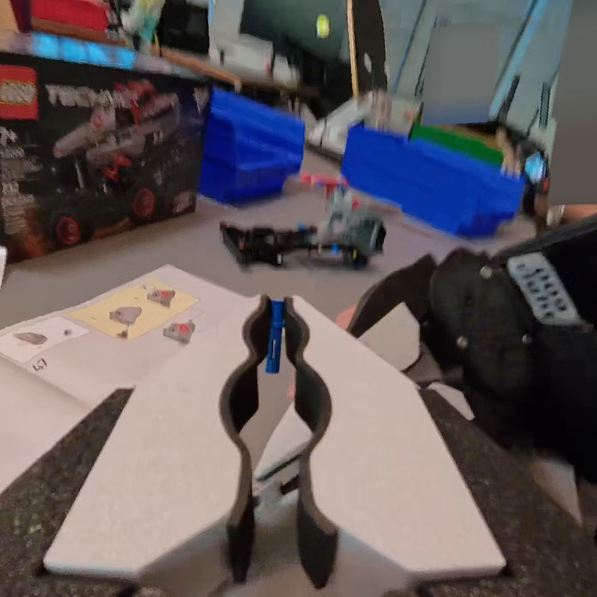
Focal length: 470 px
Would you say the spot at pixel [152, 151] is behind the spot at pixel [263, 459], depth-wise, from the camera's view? Yes.
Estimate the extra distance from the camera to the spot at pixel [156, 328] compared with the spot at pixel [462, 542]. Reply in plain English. The spot at pixel [156, 328] is farther by 262 mm.
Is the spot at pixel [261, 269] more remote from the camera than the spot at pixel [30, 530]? Yes.
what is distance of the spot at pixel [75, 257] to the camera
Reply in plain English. It's about 389 mm away.
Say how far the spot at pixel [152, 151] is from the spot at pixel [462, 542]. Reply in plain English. ~456 mm
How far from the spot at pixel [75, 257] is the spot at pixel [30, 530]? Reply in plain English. Looks like 363 mm.
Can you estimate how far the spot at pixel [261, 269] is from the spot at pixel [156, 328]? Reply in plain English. Estimated: 167 mm.
